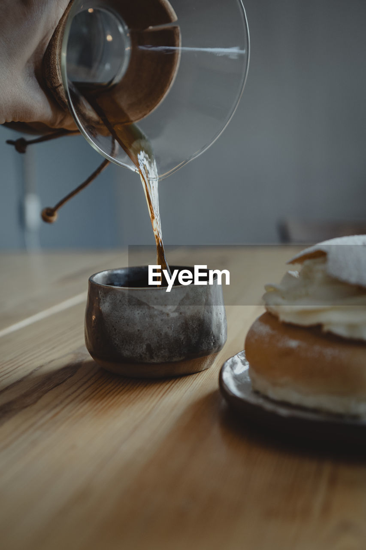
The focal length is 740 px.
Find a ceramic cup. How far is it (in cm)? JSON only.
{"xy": [152, 324], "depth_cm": 43.2}
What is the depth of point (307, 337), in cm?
37.7
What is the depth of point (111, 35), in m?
0.496
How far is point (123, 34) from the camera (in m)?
0.494
